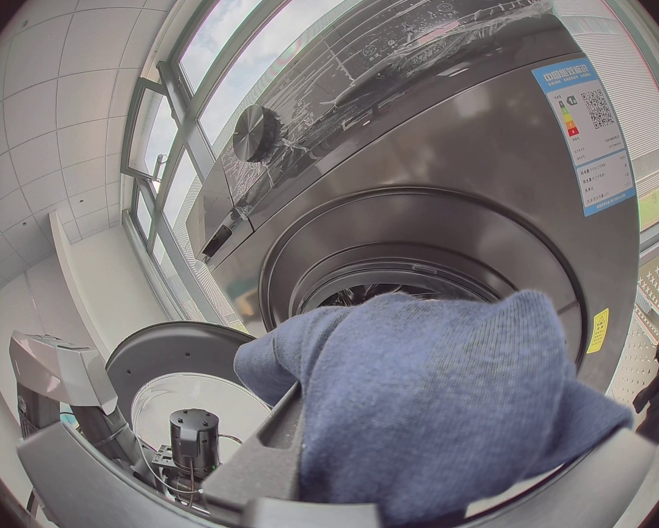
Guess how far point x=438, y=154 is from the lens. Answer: 4.8 in.
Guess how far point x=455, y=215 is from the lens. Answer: 5.4 in.
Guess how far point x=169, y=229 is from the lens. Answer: 88.0 in.
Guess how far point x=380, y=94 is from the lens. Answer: 4.6 in.
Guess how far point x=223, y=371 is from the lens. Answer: 11.3 in.
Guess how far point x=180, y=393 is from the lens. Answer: 9.8 in.
